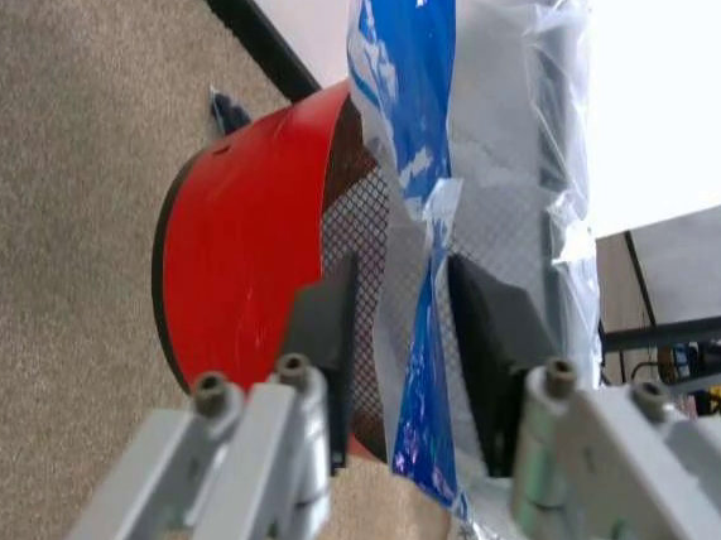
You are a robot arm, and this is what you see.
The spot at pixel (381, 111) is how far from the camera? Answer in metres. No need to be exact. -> 0.13
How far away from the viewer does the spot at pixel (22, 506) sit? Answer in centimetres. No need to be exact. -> 31
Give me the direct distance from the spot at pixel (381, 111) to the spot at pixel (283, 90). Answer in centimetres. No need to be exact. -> 49
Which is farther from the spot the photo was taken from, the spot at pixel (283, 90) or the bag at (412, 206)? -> spot at pixel (283, 90)
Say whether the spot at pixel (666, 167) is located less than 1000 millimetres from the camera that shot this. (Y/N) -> Y
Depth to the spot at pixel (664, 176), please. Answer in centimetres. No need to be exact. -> 59
